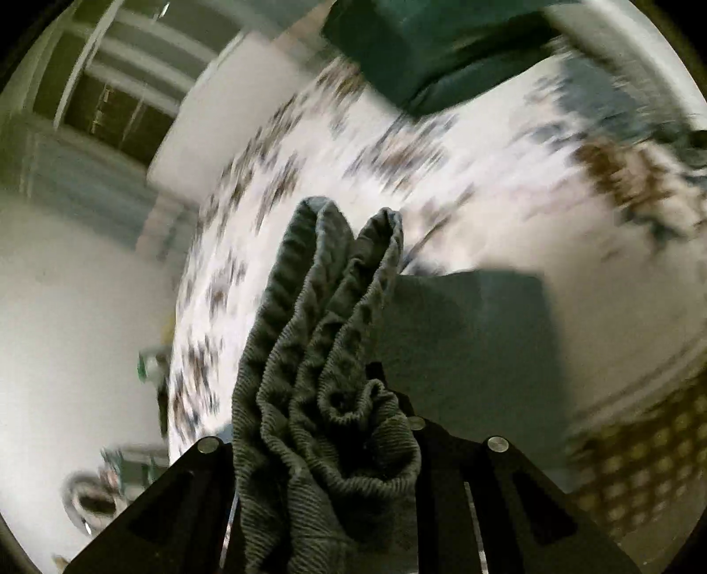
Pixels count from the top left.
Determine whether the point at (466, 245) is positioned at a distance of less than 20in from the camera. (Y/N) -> Y
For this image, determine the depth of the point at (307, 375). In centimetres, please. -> 7.8cm
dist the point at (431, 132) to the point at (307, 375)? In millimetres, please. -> 473mm
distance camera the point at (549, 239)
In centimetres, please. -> 23.5cm
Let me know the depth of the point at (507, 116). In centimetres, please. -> 30.6cm
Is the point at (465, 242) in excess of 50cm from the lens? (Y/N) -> N
